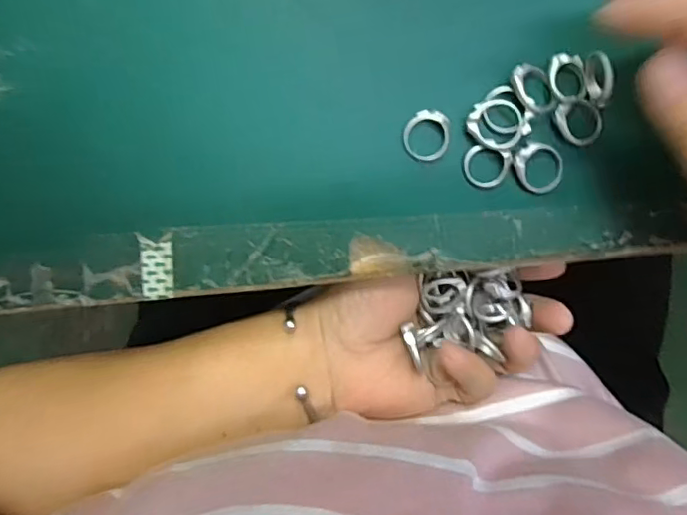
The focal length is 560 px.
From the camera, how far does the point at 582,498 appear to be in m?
0.214

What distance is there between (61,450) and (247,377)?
7.9 cm

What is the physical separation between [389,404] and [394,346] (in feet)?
0.086

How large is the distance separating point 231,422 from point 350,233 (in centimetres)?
9.8

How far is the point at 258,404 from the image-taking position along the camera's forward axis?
10.10 inches

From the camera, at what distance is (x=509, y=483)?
0.726 feet

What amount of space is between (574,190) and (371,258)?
0.311 feet

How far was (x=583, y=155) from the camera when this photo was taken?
241mm

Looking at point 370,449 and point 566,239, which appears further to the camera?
point 566,239

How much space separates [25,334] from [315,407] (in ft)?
2.929

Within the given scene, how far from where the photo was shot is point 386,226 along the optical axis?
24.2cm

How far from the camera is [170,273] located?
0.239m

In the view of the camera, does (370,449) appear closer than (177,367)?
Yes

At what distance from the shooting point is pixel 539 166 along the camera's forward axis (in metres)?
0.240

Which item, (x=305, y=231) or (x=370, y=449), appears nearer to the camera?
(x=370, y=449)

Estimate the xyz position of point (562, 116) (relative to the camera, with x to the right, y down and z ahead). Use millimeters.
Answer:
(94, -62, 232)

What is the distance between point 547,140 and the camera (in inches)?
9.40

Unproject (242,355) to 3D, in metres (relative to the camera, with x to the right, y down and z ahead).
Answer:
(-0.045, 0.042, 0.257)

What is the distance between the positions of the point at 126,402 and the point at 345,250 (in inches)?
4.51

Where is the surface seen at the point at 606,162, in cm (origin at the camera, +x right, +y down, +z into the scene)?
(11.7, -4.4, 24.5)

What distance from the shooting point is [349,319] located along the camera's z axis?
0.260 metres
